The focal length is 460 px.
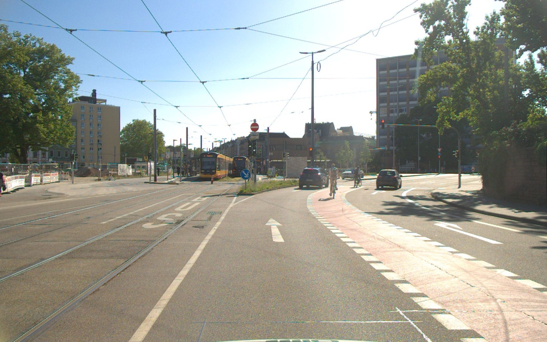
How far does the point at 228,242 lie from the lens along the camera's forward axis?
9599mm

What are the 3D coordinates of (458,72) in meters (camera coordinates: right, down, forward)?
(14.87, -7.49, 37.85)

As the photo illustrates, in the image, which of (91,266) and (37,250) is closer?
(91,266)

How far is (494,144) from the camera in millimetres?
23998

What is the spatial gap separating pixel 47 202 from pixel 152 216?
33.5ft

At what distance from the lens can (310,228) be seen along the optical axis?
1185 centimetres

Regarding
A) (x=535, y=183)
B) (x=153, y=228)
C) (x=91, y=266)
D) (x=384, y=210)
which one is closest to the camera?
(x=91, y=266)

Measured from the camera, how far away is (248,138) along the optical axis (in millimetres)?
31142

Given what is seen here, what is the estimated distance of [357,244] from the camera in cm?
952

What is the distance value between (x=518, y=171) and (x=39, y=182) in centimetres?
4296

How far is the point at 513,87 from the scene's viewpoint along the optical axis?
37863mm

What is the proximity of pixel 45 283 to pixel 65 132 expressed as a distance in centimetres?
7435

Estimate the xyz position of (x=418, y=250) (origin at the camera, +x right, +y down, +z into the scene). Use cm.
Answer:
(273, 152, 891)

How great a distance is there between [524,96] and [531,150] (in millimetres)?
19807

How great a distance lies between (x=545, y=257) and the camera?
27.6 ft

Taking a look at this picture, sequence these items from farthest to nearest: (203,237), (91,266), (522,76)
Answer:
(522,76) → (203,237) → (91,266)

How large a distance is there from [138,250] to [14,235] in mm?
3945

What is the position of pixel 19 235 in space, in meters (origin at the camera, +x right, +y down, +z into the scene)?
(-6.01, 1.48, 10.68)

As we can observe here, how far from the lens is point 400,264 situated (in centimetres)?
764

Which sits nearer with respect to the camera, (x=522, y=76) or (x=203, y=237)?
(x=203, y=237)

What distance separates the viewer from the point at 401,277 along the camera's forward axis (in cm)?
678

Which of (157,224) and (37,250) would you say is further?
(157,224)

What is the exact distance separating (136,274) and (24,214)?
1133 centimetres
